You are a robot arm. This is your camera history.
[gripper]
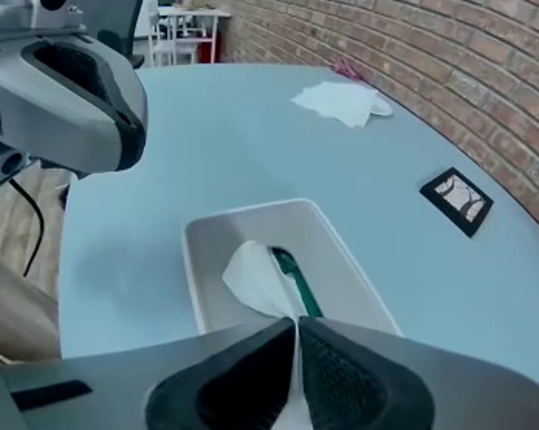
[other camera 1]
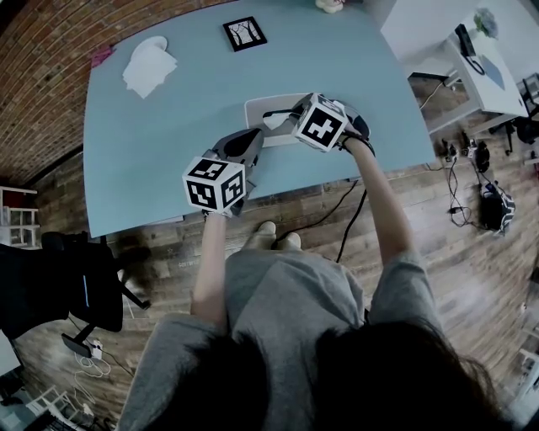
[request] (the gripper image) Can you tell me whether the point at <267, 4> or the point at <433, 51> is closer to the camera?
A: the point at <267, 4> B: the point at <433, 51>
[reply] B
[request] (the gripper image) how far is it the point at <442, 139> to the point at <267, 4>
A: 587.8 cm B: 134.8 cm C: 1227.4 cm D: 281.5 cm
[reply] B
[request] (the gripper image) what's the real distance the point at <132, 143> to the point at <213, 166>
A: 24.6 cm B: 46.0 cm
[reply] A
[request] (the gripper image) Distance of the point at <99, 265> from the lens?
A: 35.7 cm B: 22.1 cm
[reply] B
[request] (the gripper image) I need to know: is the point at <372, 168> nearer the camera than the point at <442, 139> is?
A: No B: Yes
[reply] B
